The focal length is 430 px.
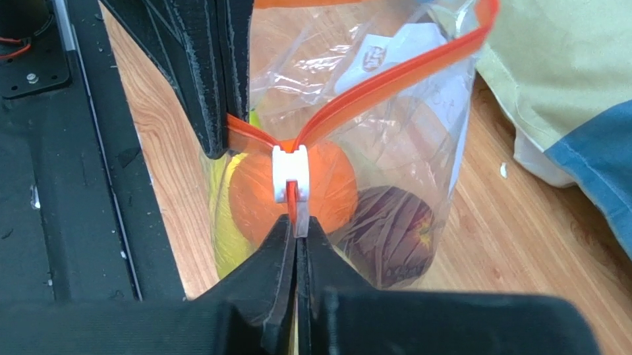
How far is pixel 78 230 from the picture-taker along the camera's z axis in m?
0.370

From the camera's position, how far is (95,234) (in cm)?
37.1

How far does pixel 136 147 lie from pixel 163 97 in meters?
0.063

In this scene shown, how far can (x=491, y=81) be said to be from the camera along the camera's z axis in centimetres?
42.0

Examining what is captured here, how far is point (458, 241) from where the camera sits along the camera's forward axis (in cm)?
39.8

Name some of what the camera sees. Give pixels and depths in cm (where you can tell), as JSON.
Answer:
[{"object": "worktop", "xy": [513, 268], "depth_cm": 39.0}, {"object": "tomato", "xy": [251, 197], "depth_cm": 14.4}, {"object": "zip-top bag", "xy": [404, 139]}]

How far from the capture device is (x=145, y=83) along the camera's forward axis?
0.451 m

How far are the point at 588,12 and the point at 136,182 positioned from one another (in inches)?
16.80

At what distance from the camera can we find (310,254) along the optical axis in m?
0.107

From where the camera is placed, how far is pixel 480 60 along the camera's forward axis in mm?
427

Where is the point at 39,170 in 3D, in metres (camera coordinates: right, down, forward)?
(-0.265, -0.006, 0.392)

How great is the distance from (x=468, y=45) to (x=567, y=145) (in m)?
0.270

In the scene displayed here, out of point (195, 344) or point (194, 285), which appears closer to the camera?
point (195, 344)

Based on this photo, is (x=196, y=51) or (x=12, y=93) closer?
(x=196, y=51)

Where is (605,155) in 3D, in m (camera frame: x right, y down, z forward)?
(0.234, -0.018, 0.353)

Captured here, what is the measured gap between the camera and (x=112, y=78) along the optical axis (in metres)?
0.458

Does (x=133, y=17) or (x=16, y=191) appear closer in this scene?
(x=133, y=17)

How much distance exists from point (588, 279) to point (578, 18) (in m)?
0.229
